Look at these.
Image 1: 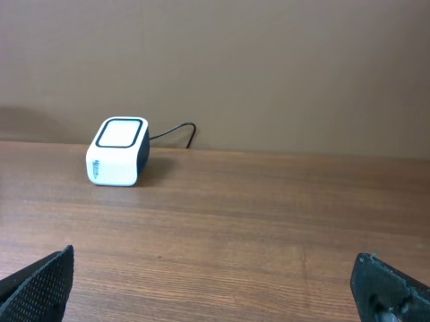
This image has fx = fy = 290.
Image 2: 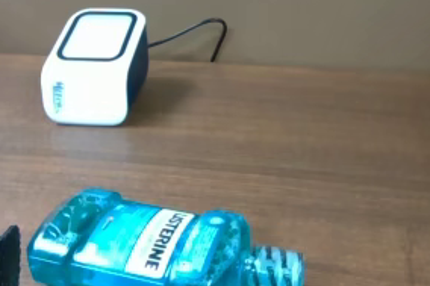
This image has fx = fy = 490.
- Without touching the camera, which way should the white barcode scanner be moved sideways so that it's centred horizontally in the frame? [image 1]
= right
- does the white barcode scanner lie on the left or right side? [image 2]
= left
